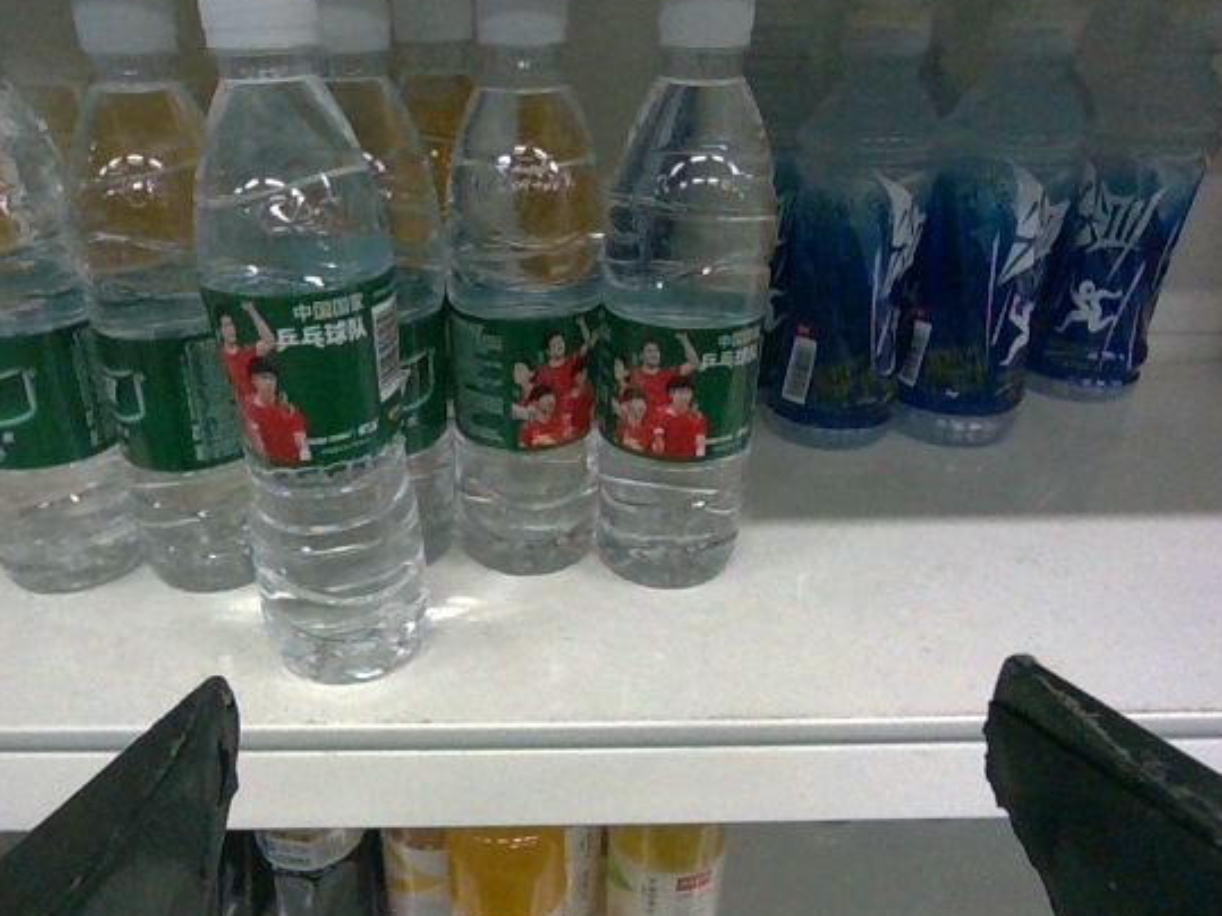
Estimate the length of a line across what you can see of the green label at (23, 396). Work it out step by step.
True size ≈ 5.3 cm
Edge pixels: (9, 336), (40, 468)
Size in pixels = √((40 - 9)² + (468 - 336)²) = 136 px
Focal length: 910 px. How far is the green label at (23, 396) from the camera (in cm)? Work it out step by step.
Depth = focal length × true size / size in pixels = 910 × 5.3 / 136 = 35.5 cm
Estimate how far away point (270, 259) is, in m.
0.26
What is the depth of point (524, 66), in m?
0.31
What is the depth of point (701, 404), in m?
0.34
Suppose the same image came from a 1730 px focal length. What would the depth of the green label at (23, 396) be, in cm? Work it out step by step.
Depth = focal length × true size / size in pixels = 1730 × 5.3 / 136 = 67.4 cm
